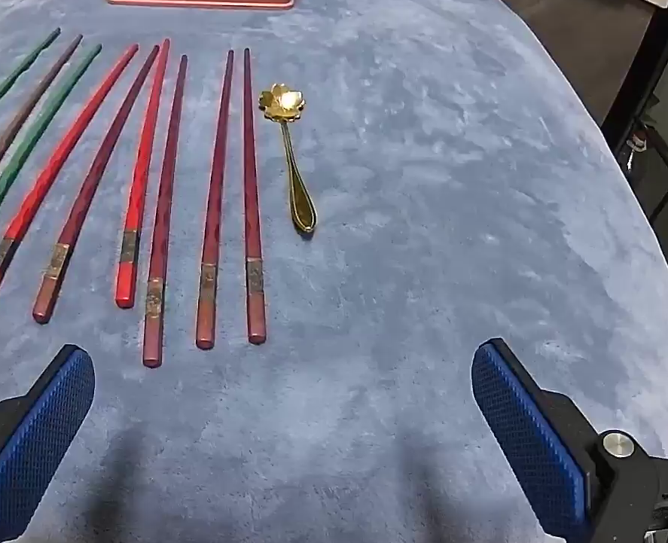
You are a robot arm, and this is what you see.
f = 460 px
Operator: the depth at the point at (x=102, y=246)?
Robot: 7.9 in
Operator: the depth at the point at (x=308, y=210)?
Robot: 9.2 in
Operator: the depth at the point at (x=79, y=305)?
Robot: 7.1 in
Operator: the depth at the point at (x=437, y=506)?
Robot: 6.3 in
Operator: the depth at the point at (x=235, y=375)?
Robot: 7.0 in
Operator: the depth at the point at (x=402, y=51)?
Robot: 14.2 in
